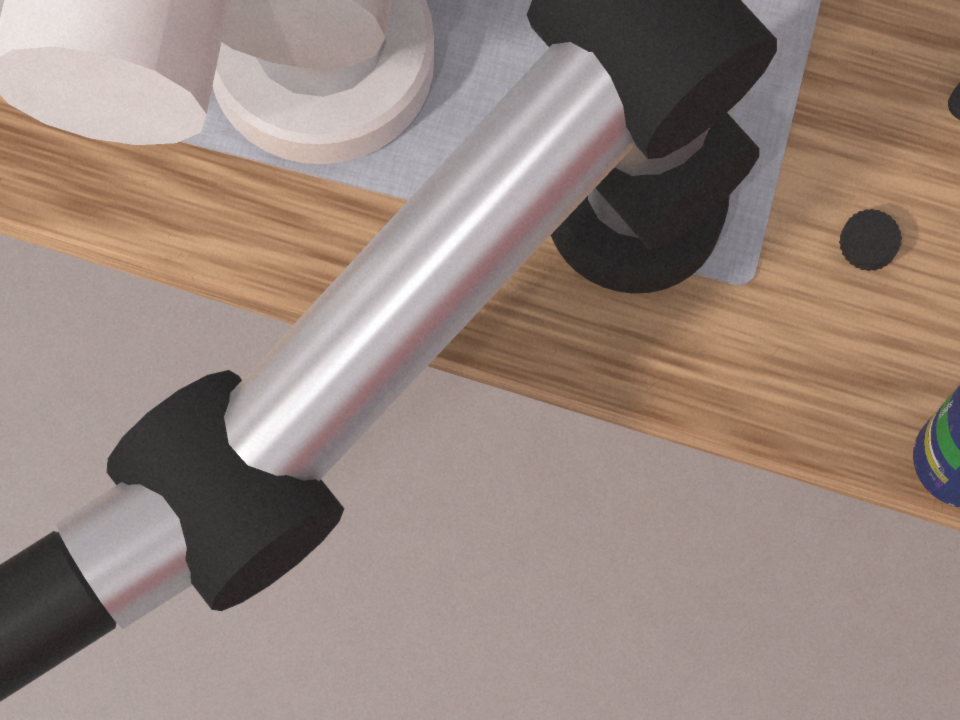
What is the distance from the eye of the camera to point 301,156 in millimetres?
1064

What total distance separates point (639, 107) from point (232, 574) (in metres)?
0.262

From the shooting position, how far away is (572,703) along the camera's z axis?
1.793 meters

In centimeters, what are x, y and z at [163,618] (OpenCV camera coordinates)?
(-29.1, 23.8, 180.9)

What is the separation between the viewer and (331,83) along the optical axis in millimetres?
1039

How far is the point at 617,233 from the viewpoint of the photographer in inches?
40.58

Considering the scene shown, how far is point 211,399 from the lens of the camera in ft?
2.824

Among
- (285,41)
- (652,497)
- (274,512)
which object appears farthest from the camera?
(652,497)

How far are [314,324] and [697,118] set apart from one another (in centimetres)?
18.7

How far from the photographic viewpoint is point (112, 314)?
189.6 cm

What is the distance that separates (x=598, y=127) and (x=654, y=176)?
125 millimetres

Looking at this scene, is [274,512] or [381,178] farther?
[381,178]

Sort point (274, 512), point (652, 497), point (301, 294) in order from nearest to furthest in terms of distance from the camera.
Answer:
point (274, 512) → point (301, 294) → point (652, 497)

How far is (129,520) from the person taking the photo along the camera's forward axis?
850 millimetres

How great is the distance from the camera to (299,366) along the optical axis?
0.846m

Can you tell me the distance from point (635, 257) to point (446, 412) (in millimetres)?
860

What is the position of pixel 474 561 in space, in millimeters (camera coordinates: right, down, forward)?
(-5, 187, 1831)

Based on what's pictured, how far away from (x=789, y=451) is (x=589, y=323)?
0.126 metres

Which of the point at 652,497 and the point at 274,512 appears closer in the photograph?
the point at 274,512

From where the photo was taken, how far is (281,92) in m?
1.051

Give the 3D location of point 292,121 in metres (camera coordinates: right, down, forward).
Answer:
(-0.100, -0.127, 1.046)

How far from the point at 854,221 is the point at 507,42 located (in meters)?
0.217

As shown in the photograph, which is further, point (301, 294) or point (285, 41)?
point (301, 294)
